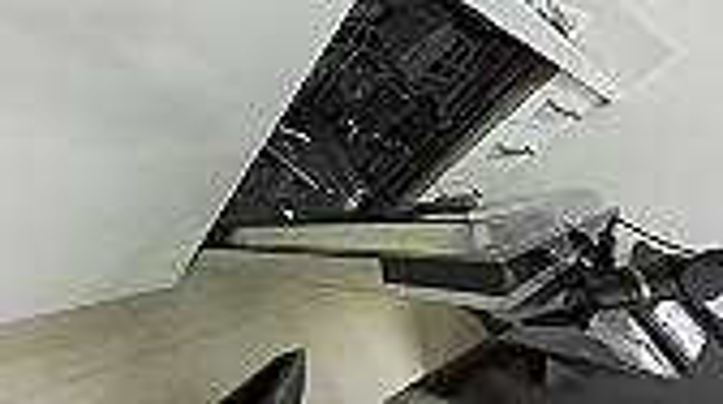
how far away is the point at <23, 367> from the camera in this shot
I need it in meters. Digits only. 0.699
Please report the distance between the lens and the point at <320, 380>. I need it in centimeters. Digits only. 100.3
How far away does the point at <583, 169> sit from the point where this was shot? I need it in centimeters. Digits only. 128.6
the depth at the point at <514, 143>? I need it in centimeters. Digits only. 114.7
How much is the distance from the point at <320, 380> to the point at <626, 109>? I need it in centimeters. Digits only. 118.7
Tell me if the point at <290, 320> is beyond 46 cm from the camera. Yes.
